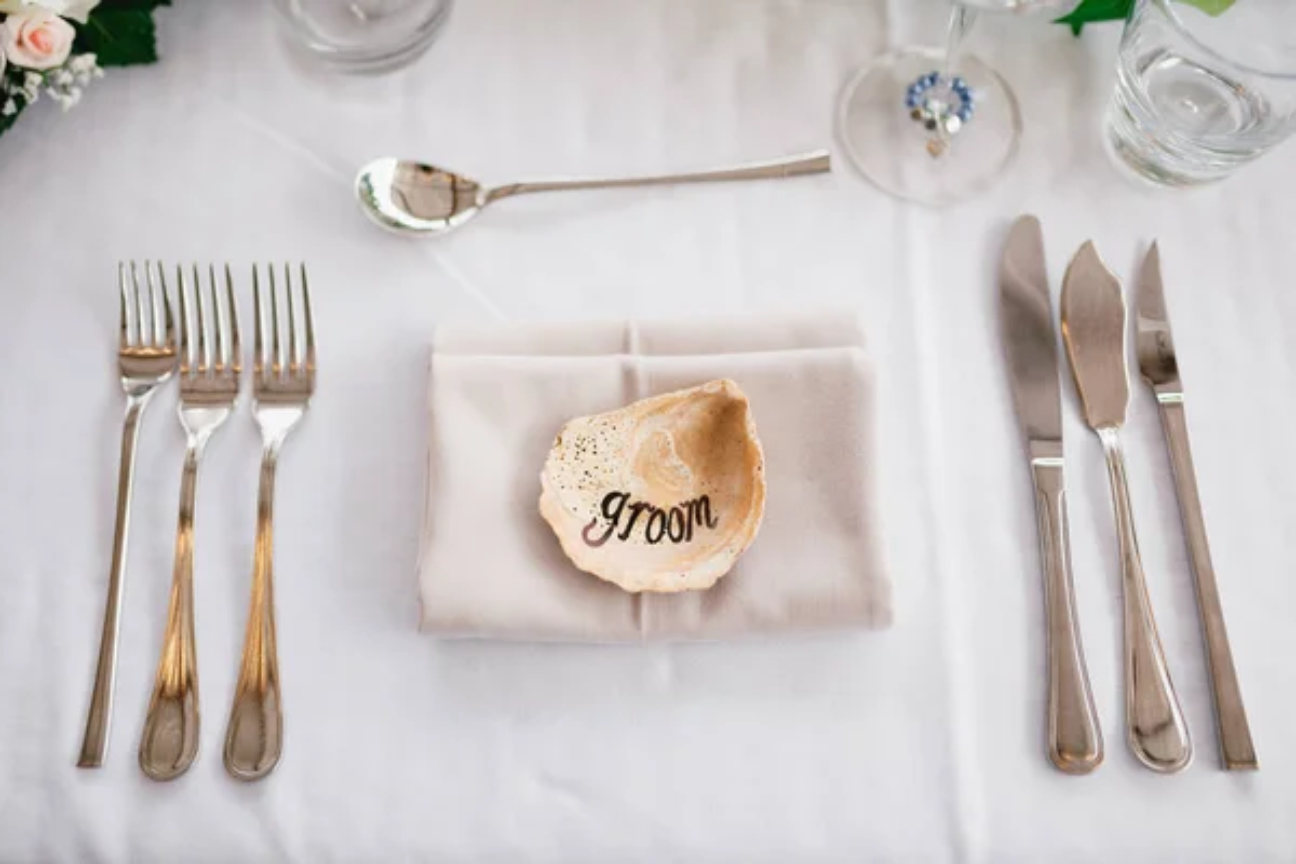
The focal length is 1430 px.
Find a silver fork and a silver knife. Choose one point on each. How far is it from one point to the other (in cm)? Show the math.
Silver fork: at (277, 424), depth ≈ 56.3 cm
Silver knife: at (1048, 493), depth ≈ 55.3 cm
Gap in the image plane ≈ 30.1 cm
Depth gap = 56.3 - 55.3 = 1.0 cm
Straight-line distance = sqrt(gap in the image plane^2 + depth gap^2) = sqrt(30.1^2 + 1.0^2) = 30.1 cm
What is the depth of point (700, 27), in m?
0.630
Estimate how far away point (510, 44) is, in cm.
62.9
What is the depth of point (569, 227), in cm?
60.1
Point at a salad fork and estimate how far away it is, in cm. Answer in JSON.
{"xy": [197, 424], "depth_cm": 56.1}
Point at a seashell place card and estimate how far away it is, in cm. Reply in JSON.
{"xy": [657, 489], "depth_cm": 52.4}
